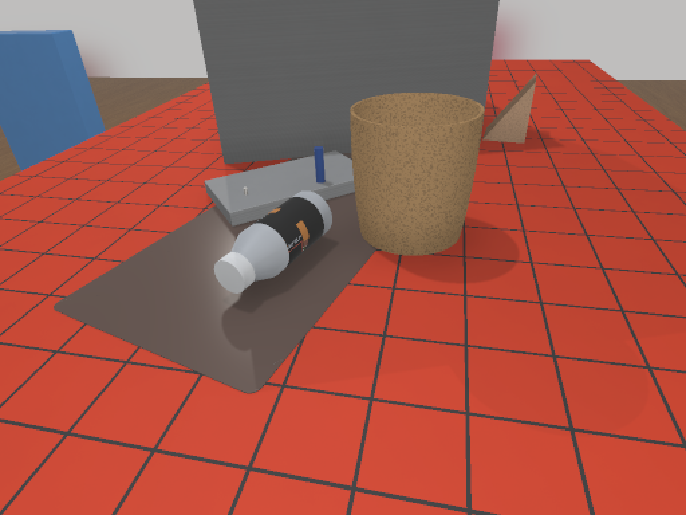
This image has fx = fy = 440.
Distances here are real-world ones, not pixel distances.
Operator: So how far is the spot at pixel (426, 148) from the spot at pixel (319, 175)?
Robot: 18 cm
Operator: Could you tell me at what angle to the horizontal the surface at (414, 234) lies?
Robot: 84°
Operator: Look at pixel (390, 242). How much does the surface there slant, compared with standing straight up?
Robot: 7°
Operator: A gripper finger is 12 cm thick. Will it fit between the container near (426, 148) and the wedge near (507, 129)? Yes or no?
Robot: Yes
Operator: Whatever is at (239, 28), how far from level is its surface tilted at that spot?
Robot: 90°
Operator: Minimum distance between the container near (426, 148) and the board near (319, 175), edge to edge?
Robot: 5 cm
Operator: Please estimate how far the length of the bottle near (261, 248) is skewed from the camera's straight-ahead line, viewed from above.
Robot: 31°
